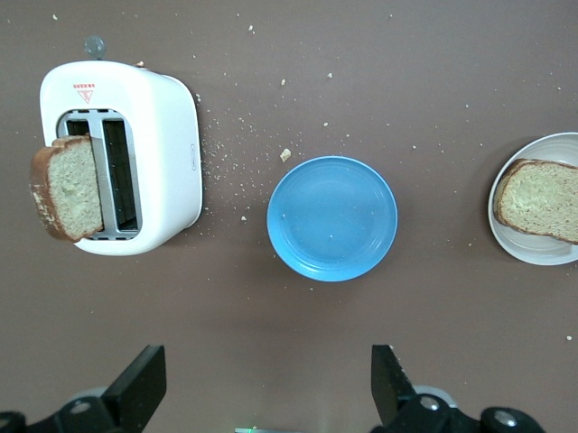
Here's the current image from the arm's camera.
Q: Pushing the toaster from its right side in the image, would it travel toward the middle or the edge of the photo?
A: The edge.
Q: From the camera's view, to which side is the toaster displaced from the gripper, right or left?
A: Left.
